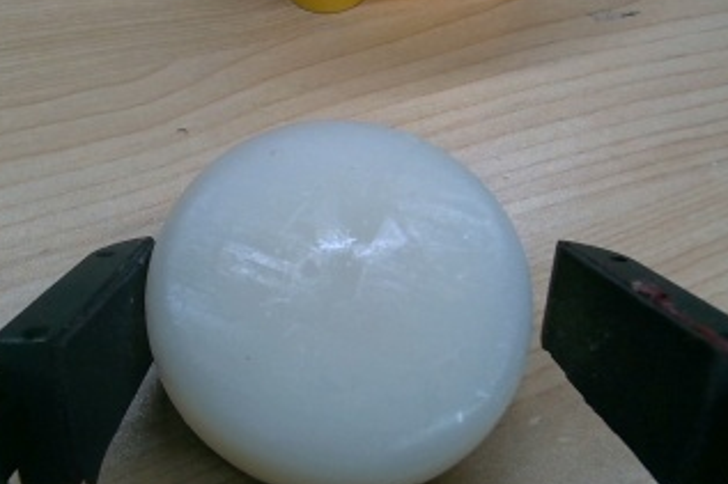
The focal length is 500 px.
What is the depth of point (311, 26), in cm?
15.8
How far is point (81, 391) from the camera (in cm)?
6.5
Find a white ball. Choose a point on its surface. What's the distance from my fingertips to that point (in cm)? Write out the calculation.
Where the fingertips would meet: pixel (348, 272), depth ≈ 11.4 cm
White ball: pixel (341, 292), depth ≈ 7.3 cm
Forward = object depth - fingertip depth = 7.3 - 11.4 = -4.1 cm
Right of the fingertips ≈ -0.4 cm
Down from the fingertips ≈ 0.0 cm
Distance = √(forward² + right² + down²) = √((-4.1)² + (-0.4)² + 0.0²) = 4.1 cm
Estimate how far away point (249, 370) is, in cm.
7.6
